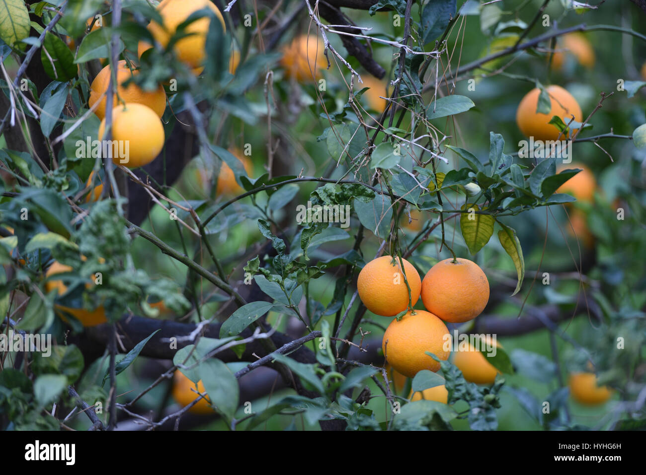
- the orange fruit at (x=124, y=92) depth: 72 cm.
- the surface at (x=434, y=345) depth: 75 cm.
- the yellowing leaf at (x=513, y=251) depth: 81 cm.
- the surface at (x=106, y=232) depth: 60 cm.
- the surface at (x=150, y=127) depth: 67 cm.
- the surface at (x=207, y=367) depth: 66 cm.
